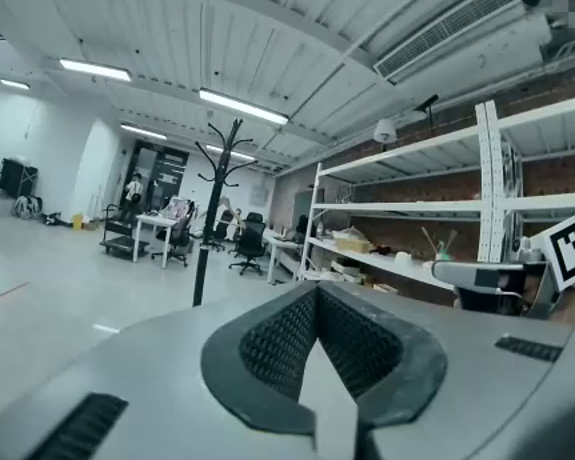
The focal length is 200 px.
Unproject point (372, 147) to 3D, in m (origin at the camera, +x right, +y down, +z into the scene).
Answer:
(1.216, -1.154, 2.522)

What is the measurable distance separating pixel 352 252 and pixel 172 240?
10.283 ft

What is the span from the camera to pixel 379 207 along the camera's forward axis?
146.4 centimetres

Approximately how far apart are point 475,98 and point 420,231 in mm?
1397

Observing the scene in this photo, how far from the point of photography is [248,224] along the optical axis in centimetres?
438.9

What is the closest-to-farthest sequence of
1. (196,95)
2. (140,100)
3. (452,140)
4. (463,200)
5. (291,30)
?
(452,140)
(291,30)
(463,200)
(196,95)
(140,100)

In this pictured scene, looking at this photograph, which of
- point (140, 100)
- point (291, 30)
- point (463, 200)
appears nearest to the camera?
point (291, 30)

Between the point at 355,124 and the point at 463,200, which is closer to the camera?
the point at 463,200

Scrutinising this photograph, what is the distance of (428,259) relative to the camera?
1.638 metres

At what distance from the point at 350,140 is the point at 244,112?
1.832 m

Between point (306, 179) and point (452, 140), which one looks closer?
point (452, 140)

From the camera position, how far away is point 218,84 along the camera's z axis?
2.436 meters

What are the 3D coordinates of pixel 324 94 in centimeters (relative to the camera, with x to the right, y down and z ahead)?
(47.3, -180.4, 224.3)

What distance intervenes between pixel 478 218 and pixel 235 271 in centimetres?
397.7

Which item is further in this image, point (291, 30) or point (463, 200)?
point (463, 200)

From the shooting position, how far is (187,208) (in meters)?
3.693

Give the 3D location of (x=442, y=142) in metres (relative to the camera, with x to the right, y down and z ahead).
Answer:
(0.990, -0.527, 0.975)

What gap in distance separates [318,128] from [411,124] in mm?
1869

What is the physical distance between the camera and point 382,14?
0.894 meters

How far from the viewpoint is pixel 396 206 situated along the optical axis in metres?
1.320

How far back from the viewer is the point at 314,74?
1.875 meters

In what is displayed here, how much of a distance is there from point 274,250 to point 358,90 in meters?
2.914

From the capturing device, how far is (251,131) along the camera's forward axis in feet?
13.377
